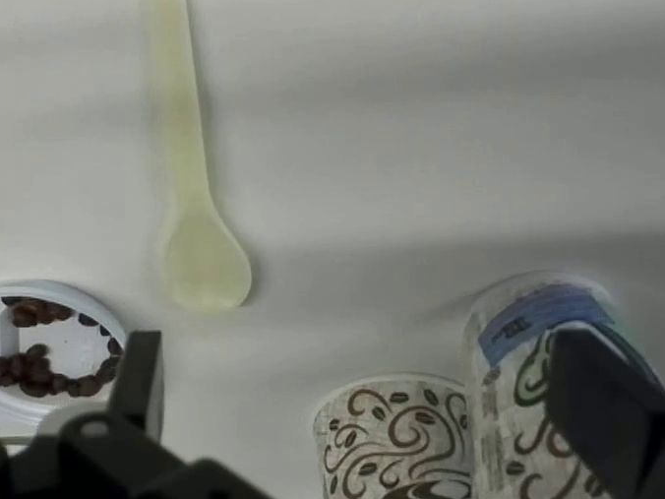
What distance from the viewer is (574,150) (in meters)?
0.267

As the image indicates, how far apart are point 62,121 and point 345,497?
0.201m

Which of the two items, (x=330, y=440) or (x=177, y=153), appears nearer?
(x=177, y=153)

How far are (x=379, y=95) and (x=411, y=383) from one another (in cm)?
15.1

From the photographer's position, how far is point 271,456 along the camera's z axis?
401 mm

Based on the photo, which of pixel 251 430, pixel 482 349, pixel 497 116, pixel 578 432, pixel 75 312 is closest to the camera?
pixel 578 432

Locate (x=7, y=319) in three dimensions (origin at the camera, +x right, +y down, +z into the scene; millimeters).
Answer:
(-149, 32, 314)

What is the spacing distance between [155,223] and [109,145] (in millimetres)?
40

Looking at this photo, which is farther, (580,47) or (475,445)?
(475,445)

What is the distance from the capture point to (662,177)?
0.277m

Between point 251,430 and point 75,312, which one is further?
point 251,430

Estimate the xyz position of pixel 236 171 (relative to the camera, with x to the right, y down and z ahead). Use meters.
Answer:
(-0.036, -0.029, 0.266)

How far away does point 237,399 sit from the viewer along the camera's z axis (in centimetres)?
36.4

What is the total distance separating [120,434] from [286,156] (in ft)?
0.549

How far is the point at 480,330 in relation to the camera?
0.994 ft

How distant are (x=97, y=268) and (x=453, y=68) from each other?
0.163 meters

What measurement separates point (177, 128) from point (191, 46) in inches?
1.26

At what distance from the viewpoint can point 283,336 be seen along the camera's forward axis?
33.0 cm

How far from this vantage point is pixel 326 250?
0.966ft

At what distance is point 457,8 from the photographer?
0.229 metres

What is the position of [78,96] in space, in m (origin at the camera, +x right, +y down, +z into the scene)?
(-0.088, -0.053, 0.241)

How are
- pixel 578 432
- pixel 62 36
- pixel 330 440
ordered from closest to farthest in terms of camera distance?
1. pixel 578 432
2. pixel 62 36
3. pixel 330 440

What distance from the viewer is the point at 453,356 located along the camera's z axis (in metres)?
0.341
